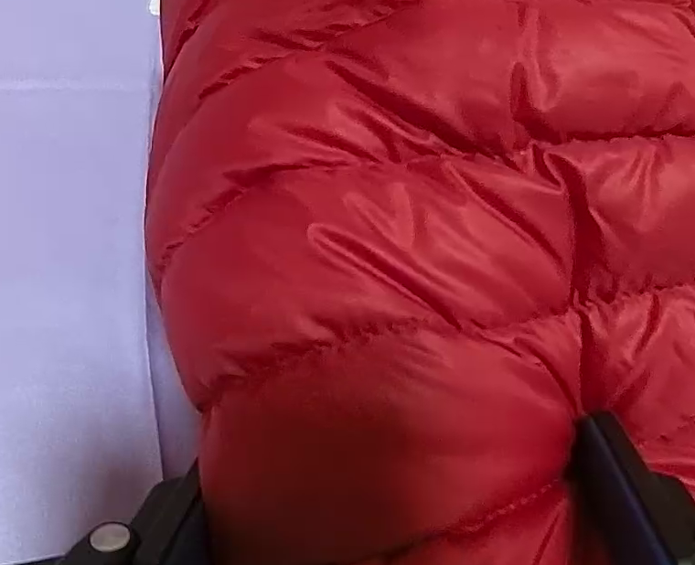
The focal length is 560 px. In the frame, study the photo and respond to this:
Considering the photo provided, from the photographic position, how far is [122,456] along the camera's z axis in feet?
0.56

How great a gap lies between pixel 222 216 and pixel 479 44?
56mm

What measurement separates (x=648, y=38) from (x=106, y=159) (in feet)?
0.71

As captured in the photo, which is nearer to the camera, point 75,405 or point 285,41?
point 285,41

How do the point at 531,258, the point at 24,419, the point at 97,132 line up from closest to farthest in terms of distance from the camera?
the point at 531,258 < the point at 24,419 < the point at 97,132

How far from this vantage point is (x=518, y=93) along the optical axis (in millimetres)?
91

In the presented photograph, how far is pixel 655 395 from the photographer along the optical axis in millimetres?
93

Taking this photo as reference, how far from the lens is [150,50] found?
10.75 inches

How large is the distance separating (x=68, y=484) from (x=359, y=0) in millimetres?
165

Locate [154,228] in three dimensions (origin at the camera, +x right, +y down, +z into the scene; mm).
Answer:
(-42, -12, 117)

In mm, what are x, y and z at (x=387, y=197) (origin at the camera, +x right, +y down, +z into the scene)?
(6, -14, 91)

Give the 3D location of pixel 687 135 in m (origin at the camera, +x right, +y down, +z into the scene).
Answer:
(0.069, -0.031, 0.097)

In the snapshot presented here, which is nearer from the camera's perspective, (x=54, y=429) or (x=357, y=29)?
(x=357, y=29)

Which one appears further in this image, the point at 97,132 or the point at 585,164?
the point at 97,132

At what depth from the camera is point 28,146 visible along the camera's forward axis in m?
0.22

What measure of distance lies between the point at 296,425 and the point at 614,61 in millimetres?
87

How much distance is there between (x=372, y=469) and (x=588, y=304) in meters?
0.05

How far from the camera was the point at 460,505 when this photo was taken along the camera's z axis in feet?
0.26

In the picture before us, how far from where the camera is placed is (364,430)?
0.266 feet

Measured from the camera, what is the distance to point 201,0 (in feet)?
0.47

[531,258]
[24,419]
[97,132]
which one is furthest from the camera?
[97,132]

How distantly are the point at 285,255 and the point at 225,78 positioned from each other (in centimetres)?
4.7

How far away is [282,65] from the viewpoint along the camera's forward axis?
0.337ft
